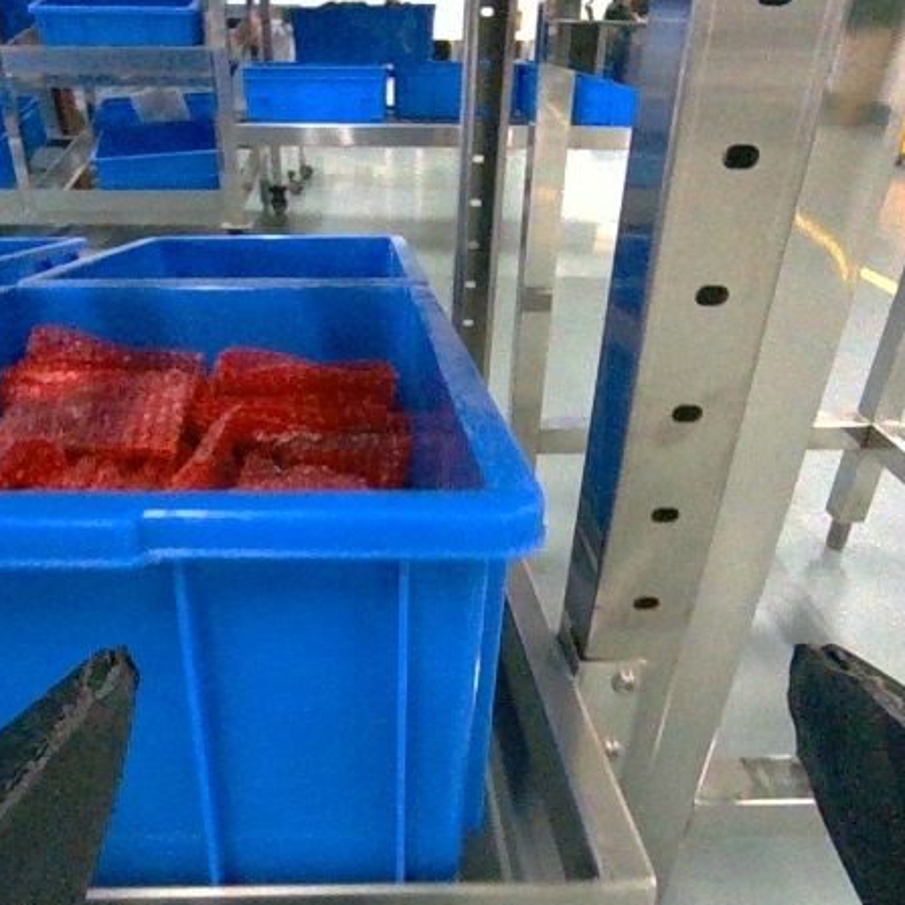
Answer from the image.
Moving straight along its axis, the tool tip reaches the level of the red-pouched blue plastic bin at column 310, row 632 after 4.6 inches.
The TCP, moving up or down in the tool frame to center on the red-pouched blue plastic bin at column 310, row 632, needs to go 3.5 inches down.
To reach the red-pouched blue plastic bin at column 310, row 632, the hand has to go left.
